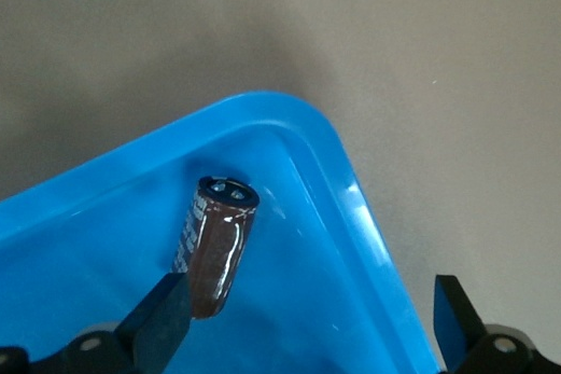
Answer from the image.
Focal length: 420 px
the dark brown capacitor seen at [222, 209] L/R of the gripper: left
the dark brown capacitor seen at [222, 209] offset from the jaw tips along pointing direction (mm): 17
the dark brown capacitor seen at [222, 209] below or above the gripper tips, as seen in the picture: above
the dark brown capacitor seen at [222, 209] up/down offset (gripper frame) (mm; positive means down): -32
